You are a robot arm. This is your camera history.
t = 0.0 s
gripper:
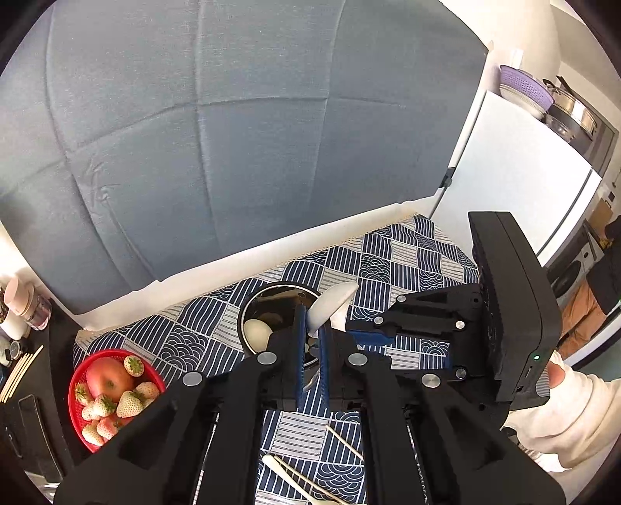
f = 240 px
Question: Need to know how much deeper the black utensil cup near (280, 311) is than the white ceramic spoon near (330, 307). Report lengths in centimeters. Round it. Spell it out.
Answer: seventeen centimetres

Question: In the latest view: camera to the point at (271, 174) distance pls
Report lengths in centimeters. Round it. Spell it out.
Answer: thirty-nine centimetres

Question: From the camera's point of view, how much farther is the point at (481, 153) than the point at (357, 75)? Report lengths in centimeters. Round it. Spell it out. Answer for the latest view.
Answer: thirty-three centimetres

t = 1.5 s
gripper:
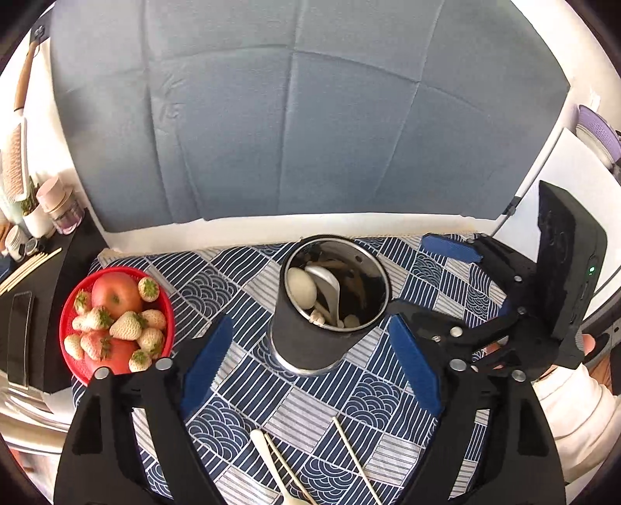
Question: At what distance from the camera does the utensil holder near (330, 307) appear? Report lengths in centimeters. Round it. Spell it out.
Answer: twenty-four centimetres

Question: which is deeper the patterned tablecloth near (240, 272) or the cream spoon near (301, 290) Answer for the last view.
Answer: the patterned tablecloth

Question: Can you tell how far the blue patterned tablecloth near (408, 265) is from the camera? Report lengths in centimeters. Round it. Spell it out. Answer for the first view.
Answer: fifty-four centimetres

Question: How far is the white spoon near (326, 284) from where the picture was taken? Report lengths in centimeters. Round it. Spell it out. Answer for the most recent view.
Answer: twenty-four centimetres

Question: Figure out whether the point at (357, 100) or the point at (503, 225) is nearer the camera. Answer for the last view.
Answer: the point at (357, 100)

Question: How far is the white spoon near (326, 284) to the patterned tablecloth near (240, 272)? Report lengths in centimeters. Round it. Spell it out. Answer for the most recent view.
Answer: eighteen centimetres

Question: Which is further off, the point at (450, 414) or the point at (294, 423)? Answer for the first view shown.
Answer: the point at (294, 423)

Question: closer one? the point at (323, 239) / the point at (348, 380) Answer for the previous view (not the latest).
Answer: the point at (348, 380)

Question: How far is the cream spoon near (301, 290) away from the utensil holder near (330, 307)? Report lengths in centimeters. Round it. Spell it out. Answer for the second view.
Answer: four centimetres

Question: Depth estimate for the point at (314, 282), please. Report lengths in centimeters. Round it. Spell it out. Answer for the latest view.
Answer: twenty-four centimetres

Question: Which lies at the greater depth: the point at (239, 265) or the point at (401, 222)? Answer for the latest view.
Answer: the point at (401, 222)

